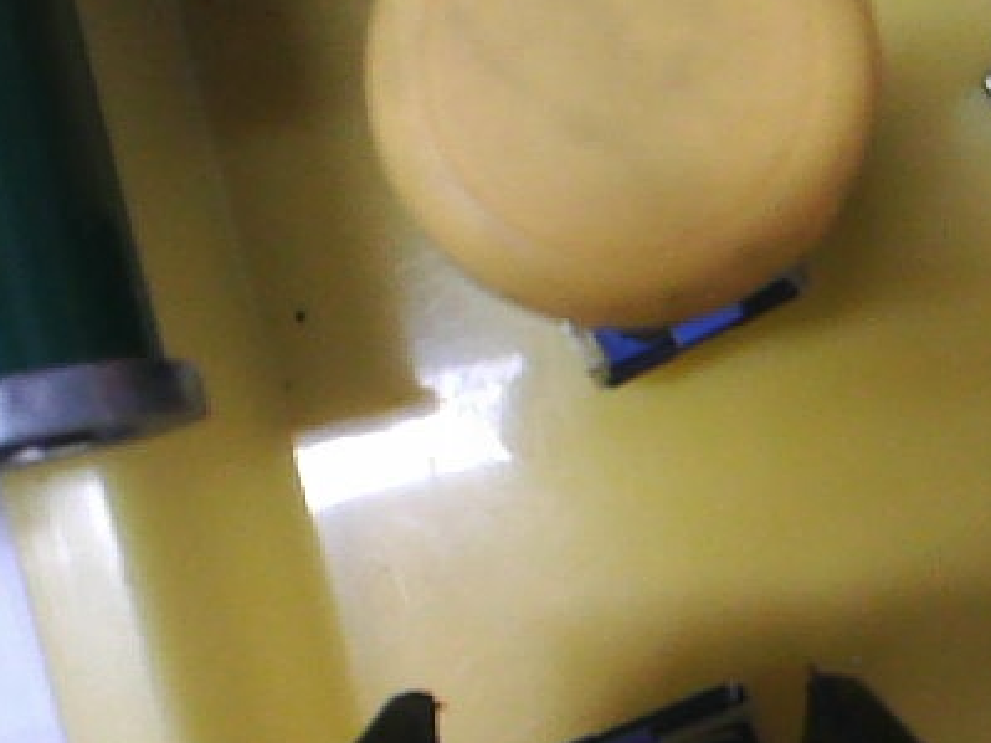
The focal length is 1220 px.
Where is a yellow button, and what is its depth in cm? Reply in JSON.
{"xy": [619, 73], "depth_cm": 9.3}
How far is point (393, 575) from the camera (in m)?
0.17
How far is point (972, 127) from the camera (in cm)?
16.8
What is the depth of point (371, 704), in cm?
16.9
